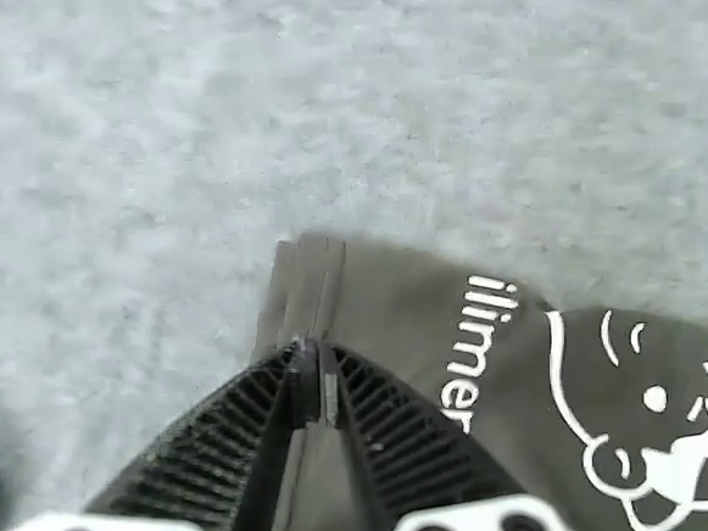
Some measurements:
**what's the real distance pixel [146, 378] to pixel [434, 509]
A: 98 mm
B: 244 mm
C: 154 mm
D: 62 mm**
C

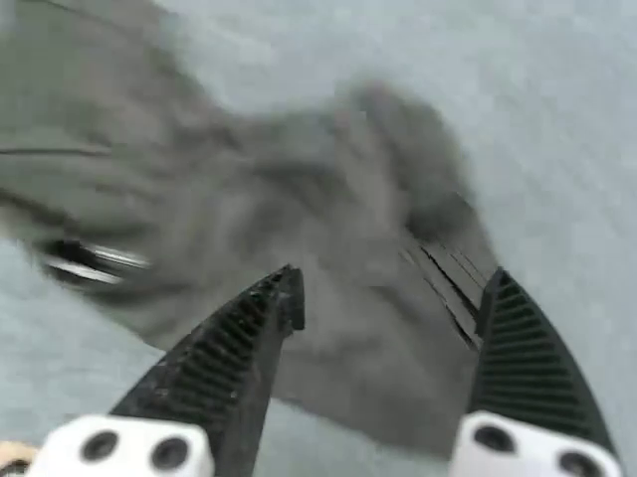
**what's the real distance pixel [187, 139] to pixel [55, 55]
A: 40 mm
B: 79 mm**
B

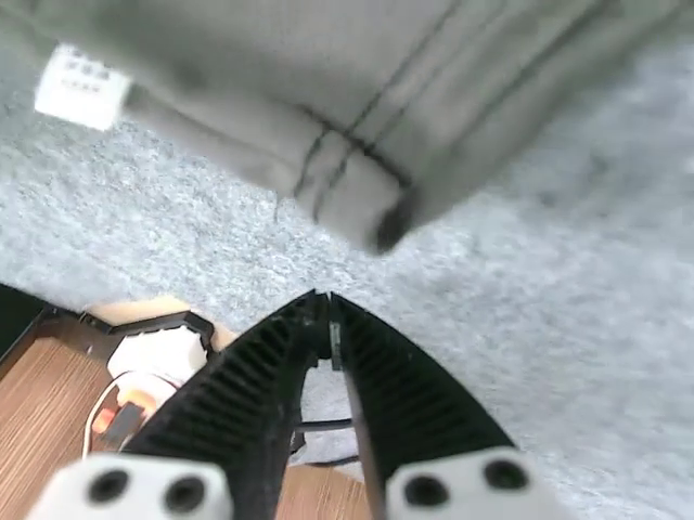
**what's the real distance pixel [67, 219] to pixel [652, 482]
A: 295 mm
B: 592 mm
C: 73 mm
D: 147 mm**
A

